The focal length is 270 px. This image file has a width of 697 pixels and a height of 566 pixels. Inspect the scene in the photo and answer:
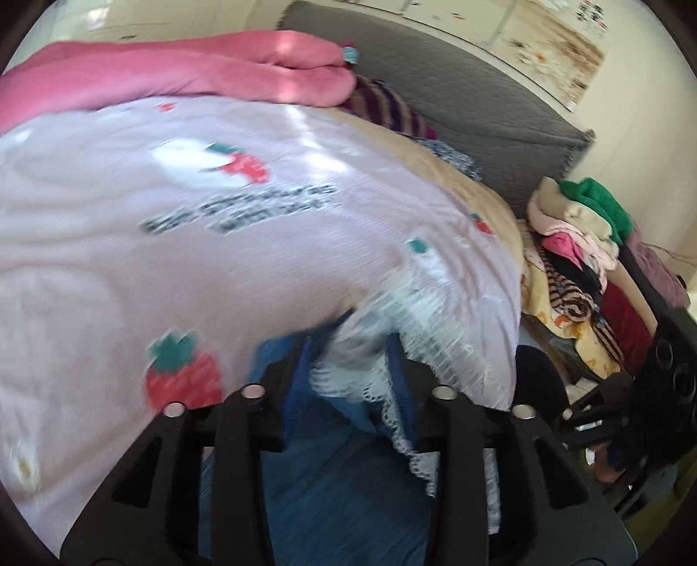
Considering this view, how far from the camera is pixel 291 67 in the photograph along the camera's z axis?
78.1 centimetres

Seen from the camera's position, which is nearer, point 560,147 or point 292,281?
point 292,281

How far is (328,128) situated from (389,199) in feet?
0.92

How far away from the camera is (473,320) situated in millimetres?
286

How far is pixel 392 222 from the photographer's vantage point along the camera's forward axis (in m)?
0.36

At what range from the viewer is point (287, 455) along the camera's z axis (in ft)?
0.38

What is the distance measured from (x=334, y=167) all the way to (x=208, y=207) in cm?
23.2

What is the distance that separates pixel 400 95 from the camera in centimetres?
116.1

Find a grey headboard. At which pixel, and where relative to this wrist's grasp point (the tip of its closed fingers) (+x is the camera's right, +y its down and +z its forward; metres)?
(458, 100), offset (0.548, -0.914, 0.910)

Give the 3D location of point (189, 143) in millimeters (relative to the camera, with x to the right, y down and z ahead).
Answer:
(-209, -177, 276)

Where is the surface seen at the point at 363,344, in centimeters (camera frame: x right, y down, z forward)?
(0.8, 3.5, 13.7)

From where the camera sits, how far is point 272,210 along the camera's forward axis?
271 mm

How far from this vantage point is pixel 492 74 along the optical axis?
0.92 meters

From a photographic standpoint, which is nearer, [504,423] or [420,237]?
[504,423]

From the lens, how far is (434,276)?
0.31 metres

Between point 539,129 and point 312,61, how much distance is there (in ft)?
3.52

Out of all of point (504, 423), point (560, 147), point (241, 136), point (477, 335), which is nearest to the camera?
point (504, 423)

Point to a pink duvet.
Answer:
(174, 74)

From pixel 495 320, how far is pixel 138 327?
1.224 feet
